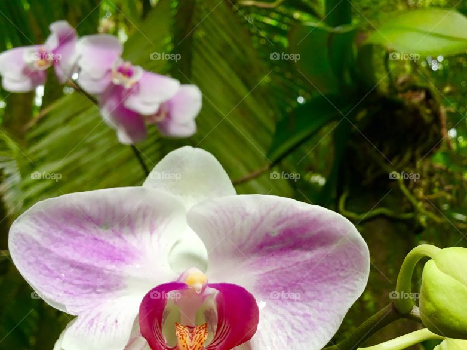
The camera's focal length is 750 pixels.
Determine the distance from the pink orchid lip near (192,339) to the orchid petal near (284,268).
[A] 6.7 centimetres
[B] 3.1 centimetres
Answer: [B]
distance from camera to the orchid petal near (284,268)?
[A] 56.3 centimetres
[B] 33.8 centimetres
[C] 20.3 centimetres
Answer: [C]
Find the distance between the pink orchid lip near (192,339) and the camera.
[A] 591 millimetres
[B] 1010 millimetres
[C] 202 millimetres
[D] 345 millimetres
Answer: [C]
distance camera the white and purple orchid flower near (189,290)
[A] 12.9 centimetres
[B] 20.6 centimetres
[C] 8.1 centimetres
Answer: [B]
